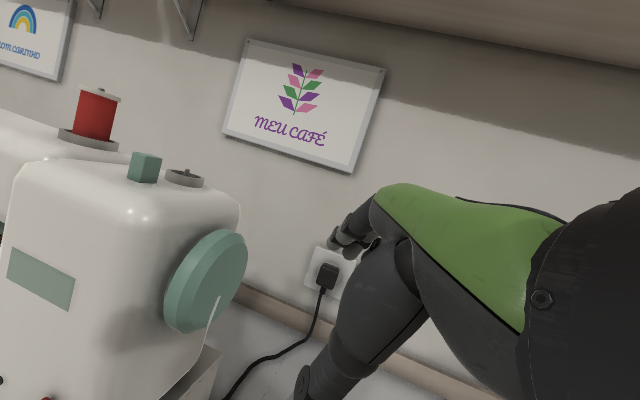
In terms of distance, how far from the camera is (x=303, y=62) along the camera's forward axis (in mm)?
471

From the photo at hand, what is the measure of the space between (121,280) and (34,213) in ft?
0.237

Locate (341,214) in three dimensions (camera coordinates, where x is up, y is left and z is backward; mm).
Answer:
(-28, -41, -477)

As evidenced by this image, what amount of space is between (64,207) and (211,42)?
1.666 feet

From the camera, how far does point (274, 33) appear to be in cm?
49.4

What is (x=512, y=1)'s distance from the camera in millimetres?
330

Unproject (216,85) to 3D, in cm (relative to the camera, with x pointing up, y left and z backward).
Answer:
(24.0, 21.7, -52.5)

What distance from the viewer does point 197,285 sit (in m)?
0.163

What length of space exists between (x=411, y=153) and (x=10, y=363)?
0.500 m

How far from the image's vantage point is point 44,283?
15.4 centimetres

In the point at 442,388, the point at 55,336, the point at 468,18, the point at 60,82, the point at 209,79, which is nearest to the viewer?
the point at 55,336

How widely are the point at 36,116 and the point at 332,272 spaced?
840mm

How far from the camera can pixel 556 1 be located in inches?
12.25

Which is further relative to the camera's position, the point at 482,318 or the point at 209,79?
the point at 209,79

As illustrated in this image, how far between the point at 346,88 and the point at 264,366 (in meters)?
0.482

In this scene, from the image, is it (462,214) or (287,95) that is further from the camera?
(287,95)

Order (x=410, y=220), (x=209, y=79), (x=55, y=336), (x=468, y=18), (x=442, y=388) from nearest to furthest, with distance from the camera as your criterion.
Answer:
(x=410, y=220) → (x=55, y=336) → (x=468, y=18) → (x=442, y=388) → (x=209, y=79)

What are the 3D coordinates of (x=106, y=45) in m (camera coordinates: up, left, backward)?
(0.360, 0.497, -0.582)

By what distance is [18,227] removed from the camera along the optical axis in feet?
0.519

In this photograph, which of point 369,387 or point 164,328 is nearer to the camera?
point 164,328

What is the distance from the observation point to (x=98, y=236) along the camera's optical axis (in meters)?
0.145

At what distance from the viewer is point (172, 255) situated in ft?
0.544

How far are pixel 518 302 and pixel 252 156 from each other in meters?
0.508
